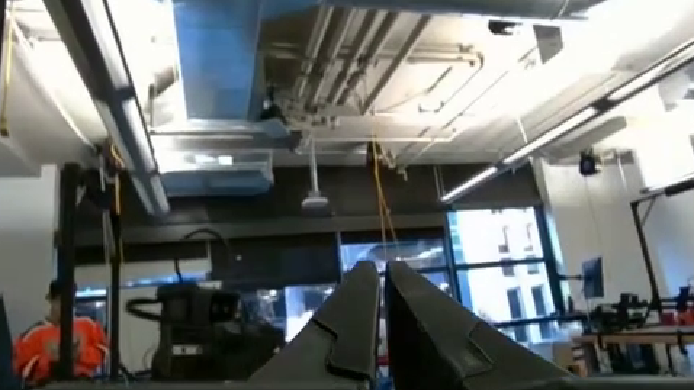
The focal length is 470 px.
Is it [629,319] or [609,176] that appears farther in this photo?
[609,176]

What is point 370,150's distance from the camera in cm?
544.9

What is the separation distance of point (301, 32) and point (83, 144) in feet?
7.659

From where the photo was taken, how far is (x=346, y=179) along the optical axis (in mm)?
5831

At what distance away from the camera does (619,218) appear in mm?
5290

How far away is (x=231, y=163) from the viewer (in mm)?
4896

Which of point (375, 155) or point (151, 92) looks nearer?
point (151, 92)

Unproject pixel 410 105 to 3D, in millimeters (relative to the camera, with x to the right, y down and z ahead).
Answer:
(601, -858, 4523)

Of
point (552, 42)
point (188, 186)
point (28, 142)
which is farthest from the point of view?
point (188, 186)

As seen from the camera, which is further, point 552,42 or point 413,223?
point 413,223

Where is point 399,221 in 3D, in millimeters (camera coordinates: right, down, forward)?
(639, 316, 5716)

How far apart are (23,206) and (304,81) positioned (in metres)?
2.872

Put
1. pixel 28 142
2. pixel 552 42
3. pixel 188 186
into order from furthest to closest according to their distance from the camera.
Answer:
pixel 188 186, pixel 28 142, pixel 552 42

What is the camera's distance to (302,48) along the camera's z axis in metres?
3.673

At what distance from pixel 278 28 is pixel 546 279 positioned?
13.955 ft

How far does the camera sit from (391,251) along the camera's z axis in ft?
18.341

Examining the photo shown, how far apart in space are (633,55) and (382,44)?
6.545ft

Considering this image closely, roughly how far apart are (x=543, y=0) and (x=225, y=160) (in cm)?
333.1

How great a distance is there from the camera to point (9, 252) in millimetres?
4081

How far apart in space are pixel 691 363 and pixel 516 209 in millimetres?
2981

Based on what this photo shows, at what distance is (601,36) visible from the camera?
3.441 metres

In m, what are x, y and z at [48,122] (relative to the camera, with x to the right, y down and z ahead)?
(-2.499, -0.608, 3.919)

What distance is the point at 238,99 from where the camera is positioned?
358.3cm
